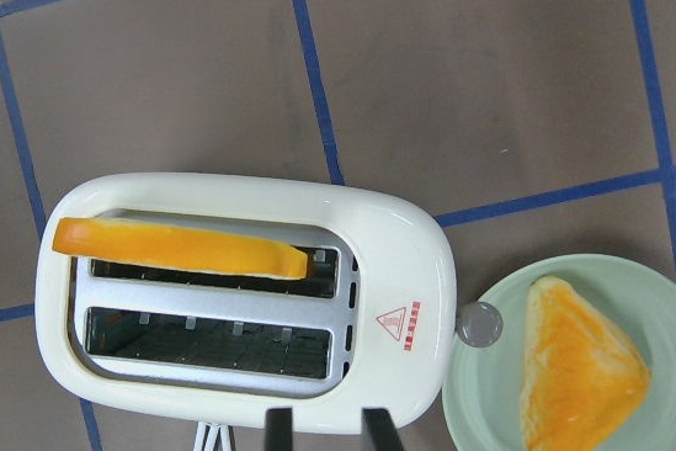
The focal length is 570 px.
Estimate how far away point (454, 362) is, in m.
0.438
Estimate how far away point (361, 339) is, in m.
0.287
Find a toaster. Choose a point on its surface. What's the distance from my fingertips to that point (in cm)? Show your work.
Where the fingertips would meet: at (327, 446), depth: about 16.0 cm
Toaster: at (214, 348), depth: about 32.9 cm
Forward = object depth - fingertip depth = 32.9 - 16.0 = 16.9 cm
Right of the fingertips: about -5.4 cm
Down from the fingertips: about 0.7 cm
Total distance = sqrt(forward^2 + right^2 + down^2) = sqrt(16.9^2 + (-5.4)^2 + 0.7^2) = 17.8 cm
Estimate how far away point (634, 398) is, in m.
0.393
